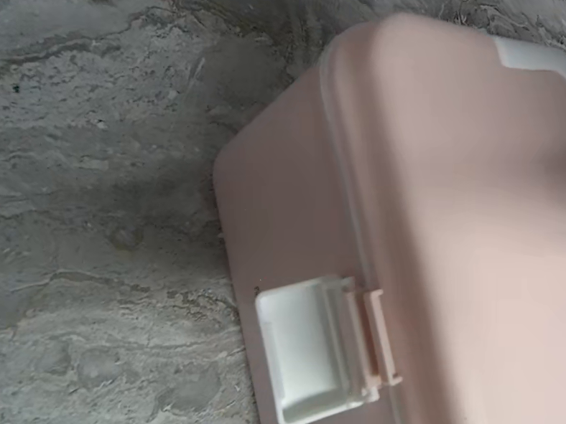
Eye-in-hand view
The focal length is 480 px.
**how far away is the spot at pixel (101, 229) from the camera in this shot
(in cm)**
26.0 centimeters.

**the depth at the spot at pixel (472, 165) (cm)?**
17.3 centimeters.

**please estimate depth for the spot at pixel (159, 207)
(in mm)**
274 millimeters.

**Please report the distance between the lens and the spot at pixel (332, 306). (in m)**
0.172 meters.

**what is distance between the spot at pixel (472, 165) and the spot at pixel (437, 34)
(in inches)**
2.0 inches.

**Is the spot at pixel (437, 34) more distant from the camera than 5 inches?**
Yes.

